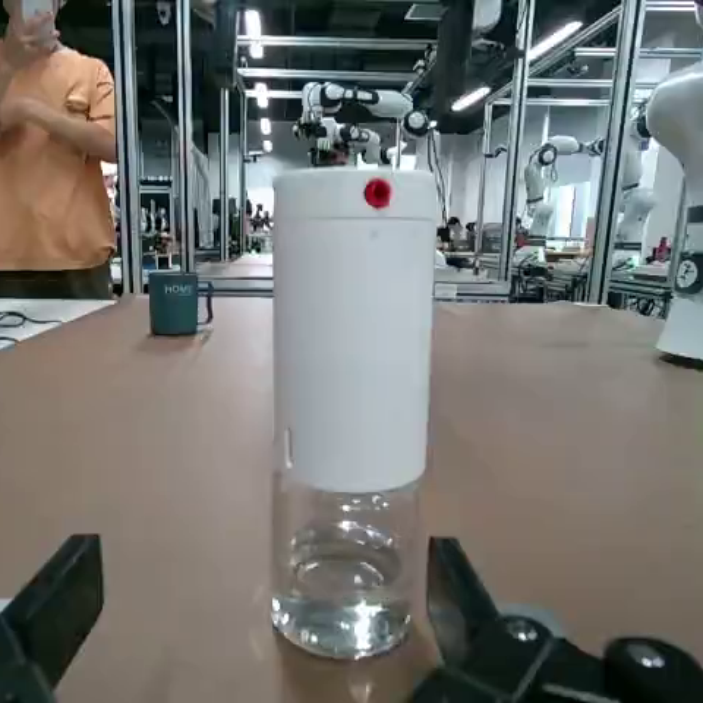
* **lateral correction for the white lid:** right
* **the bottle seen at (356, 230) left-right relation to gripper:** right
* **end effector to the white lid axial:** 43 millimeters
* **Image-frame vertical shift to point the jaws at the bottle seen at (356, 230):** up
